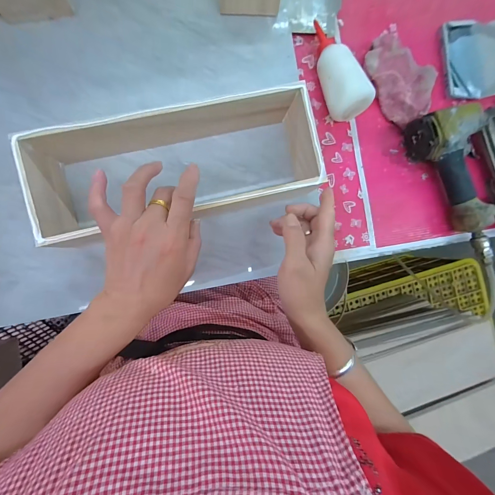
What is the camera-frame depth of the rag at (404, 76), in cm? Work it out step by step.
Edges: (370, 47), (428, 111)
Physical size across the view ≈ 14.0 cm
Apparent size = √((428 − 370)² + (111 − 47)²) = 86 px
Focal length ≈ 260 px
Depth = focal length × physical size ÷ apparent size = 260 × 14.0 ÷ 86 = 42.3 cm
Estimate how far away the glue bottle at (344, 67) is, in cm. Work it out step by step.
Edges: (315, 20), (348, 122)
Physical size across the view ≈ 16.2 cm
Apparent size = √((348 − 315)² + (122 − 20)²) = 107 px
Depth = focal length × physical size ÷ apparent size = 260 × 16.2 ÷ 107 = 39.4 cm
